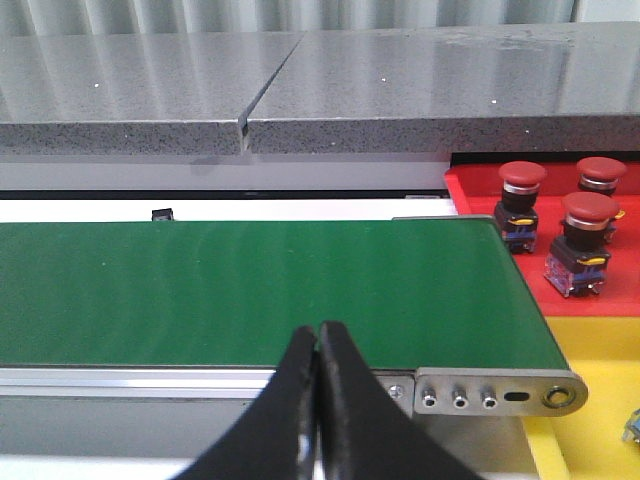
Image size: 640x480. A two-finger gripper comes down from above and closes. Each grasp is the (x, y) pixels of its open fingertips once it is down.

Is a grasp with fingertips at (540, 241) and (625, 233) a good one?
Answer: Yes

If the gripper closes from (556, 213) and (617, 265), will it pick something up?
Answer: Yes

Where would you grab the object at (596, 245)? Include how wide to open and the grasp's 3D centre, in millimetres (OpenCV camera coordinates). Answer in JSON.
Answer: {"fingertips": [[539, 229], [627, 247]], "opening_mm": 60, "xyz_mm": [200, 7, 375]}

